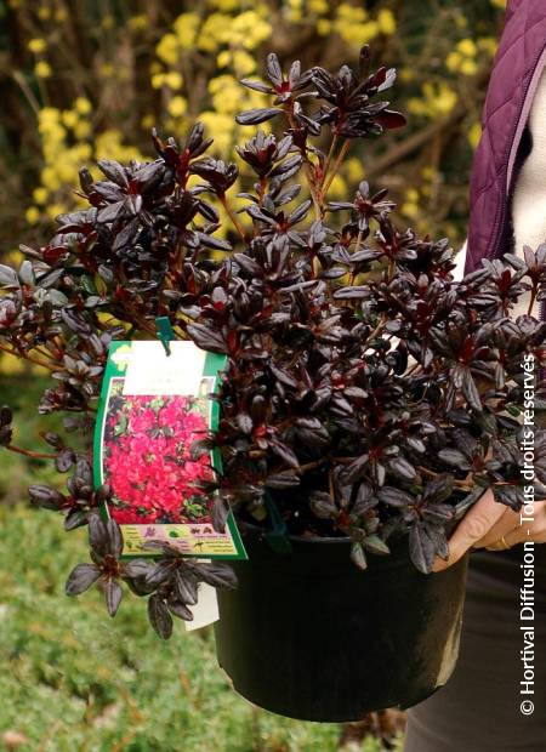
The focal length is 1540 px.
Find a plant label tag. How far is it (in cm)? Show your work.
Position in the image: (161, 448)
Endpoints: (147, 341), (181, 552)
Size in the image = √((181 - 147)² + (552 - 341)²) = 214 px
Physical size ≈ 16.7 cm
Depth = focal length · physical size / size in the image = 1540 · 16.7 / 214 = 120.2 cm
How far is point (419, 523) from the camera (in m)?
1.237
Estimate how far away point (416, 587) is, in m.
1.320
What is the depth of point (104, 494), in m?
1.207
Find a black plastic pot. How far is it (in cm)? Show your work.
Position in the image: (336, 628)
Endpoints: (215, 628), (460, 628)
Size in the image = 460 - 215 = 245 px
Physical size ≈ 20.8 cm
Depth = focal length · physical size / size in the image = 1540 · 20.8 / 245 = 130.7 cm
